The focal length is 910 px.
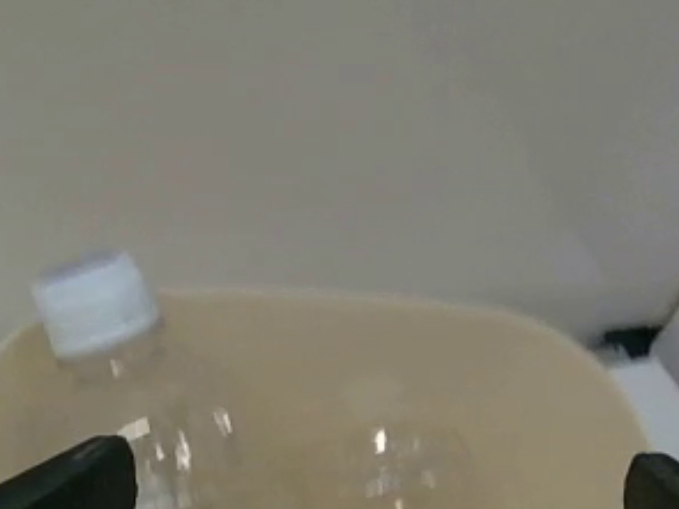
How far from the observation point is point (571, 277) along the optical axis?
661 mm

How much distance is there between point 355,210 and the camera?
537 millimetres

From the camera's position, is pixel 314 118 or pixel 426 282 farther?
pixel 426 282

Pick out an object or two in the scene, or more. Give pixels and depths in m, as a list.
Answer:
- plastic bottles (171, 498): 0.321 m

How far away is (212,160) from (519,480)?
243 millimetres

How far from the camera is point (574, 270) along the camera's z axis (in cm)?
65.4

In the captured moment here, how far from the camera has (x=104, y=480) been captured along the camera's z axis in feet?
0.457

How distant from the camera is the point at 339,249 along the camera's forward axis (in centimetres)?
55.3

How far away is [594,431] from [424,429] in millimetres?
65

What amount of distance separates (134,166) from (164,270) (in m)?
0.074

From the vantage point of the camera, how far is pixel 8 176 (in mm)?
441

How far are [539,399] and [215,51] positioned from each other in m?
0.231

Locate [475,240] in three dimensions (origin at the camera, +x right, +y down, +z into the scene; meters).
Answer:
(0.089, -0.008, 0.593)

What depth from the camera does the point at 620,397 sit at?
0.278 meters

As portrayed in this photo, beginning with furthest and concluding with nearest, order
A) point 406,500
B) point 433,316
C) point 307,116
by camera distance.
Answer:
point 307,116 > point 406,500 > point 433,316

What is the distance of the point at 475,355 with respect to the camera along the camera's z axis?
0.305 metres

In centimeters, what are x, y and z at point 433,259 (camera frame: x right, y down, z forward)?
(6.2, 0.4, 59.2)

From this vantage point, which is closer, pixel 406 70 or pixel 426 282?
pixel 406 70
